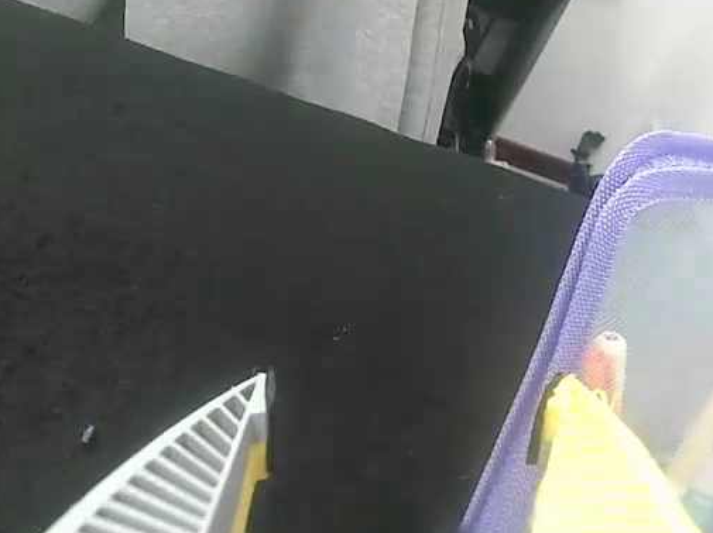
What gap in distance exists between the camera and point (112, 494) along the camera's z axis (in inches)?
3.66

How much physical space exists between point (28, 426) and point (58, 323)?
0.056 metres

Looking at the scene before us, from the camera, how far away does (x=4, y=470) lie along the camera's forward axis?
0.259 meters

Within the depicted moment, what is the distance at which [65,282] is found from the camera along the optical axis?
1.076 ft

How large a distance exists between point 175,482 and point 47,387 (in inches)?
8.77

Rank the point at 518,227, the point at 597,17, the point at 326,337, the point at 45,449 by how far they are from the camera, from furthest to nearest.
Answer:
the point at 597,17
the point at 518,227
the point at 326,337
the point at 45,449

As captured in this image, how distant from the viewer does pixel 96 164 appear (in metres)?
0.391

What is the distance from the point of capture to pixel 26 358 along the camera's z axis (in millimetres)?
294

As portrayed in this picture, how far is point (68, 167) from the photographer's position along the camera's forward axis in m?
0.384

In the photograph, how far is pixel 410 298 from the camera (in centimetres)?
39.1

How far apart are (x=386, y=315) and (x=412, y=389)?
50 millimetres

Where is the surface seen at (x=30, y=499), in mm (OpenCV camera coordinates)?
(-131, 94, 255)

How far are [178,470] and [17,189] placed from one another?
31.7 cm

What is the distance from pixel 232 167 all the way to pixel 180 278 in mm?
104

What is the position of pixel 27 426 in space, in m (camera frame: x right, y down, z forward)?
(-0.141, 0.069, 0.273)

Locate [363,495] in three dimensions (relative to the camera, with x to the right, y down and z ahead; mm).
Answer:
(3, 106, 298)

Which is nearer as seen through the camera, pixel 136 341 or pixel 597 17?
pixel 136 341

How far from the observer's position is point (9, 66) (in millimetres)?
428

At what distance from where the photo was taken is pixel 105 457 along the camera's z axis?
0.901 feet

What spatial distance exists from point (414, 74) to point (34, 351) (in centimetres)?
44.1

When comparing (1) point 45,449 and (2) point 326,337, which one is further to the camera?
(2) point 326,337

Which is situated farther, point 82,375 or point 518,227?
point 518,227

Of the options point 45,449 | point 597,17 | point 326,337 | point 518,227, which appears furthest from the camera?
point 597,17
